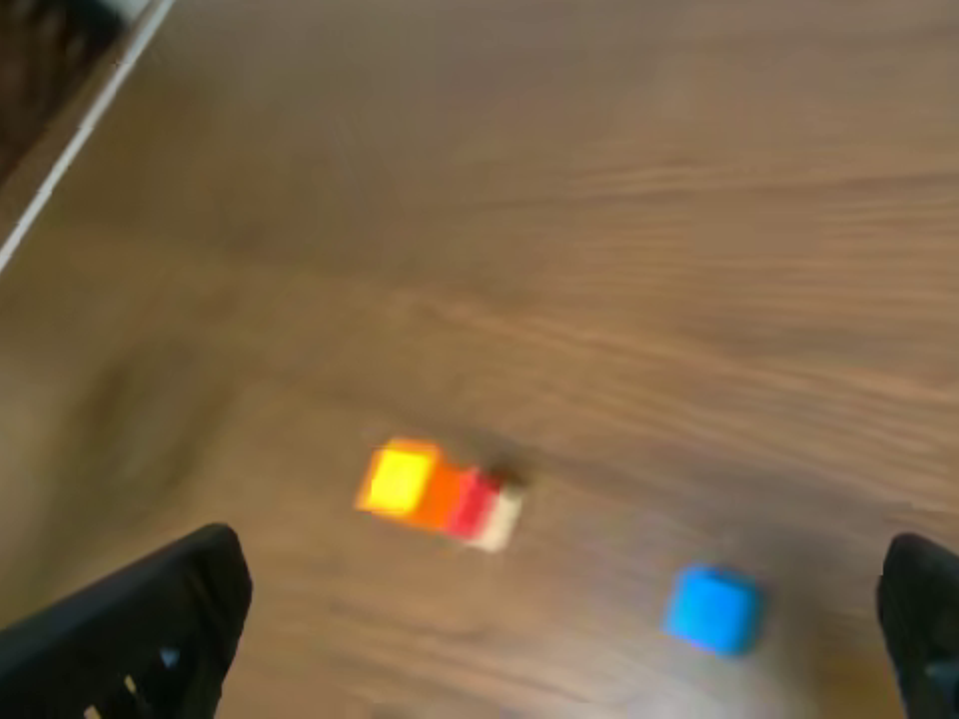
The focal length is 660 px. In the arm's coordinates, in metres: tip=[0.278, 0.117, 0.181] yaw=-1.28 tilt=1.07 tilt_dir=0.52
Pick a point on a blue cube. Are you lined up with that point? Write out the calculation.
Blue cube: at (716, 602)
Spot straight below the gripper: (746, 681)
Offset right in the picture ~ -0.005 m
Offset up in the picture ~ 0.025 m
Picture right, in the arm's axes = (cos(yaw), sin(yaw)) = (cos(-1.28), sin(-1.28)) = (0.287, -0.958)
Picture up, in the arm's axes = (-sin(yaw), cos(yaw)) = (0.958, 0.287)
Move = offset right * picture right + offset up * picture up = -0.005 * (0.287, -0.958) + 0.025 * (0.958, 0.287) = (0.023, 0.012) m
Goal = tip + move = (0.278, 0.117) + (0.023, 0.012) = (0.301, 0.129) m
Length of the move = sqrt(0.023**2 + 0.012**2) = 0.026 m
Lined up (within 0.02 m)? 0.026 >= 0.02, so no
